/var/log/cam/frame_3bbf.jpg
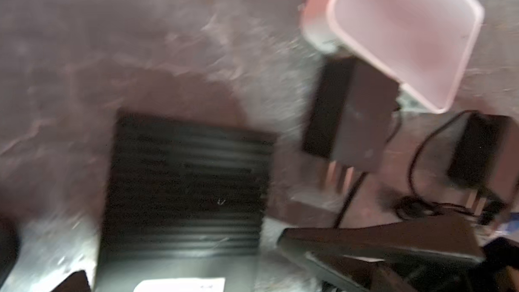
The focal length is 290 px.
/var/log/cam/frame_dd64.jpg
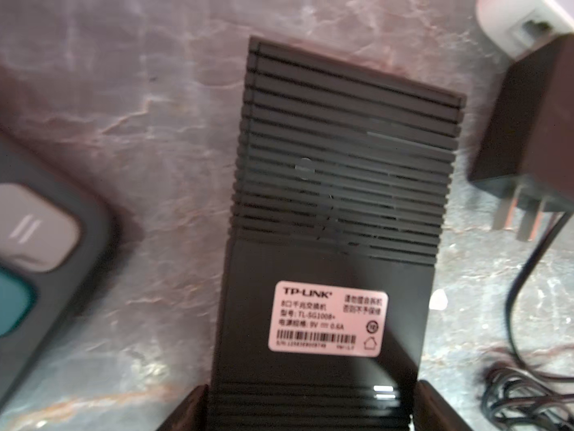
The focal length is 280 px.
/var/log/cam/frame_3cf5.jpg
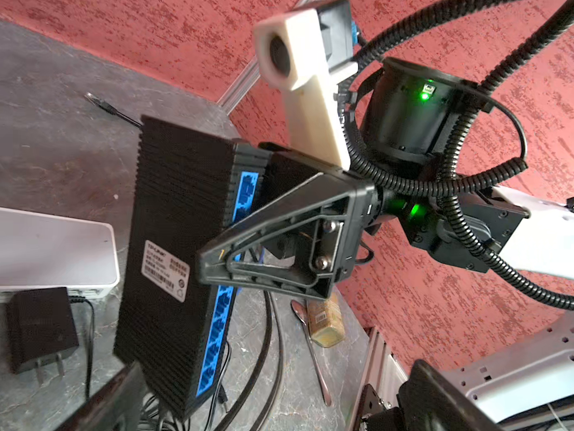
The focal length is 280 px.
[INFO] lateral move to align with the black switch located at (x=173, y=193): 4.9 cm left.
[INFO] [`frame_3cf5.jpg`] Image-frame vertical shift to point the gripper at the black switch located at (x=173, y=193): Up.
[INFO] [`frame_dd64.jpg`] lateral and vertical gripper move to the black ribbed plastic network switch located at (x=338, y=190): 0.9 cm right, 6.4 cm up.
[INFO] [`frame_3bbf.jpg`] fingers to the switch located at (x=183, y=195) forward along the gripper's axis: 2.8 cm.
